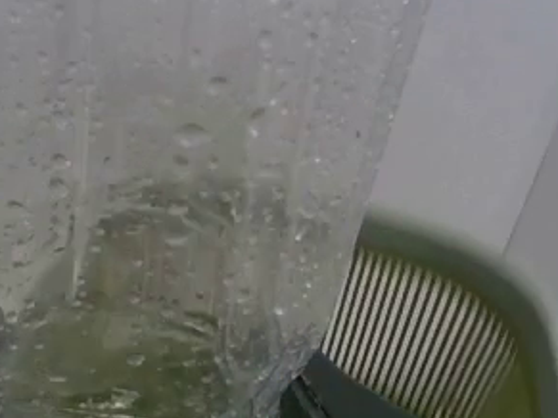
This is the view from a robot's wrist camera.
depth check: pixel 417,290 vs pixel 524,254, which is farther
Pixel 524,254
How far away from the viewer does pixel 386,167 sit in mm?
648 millimeters
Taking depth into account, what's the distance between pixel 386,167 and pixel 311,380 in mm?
551 millimeters
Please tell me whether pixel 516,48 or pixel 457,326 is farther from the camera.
Pixel 516,48
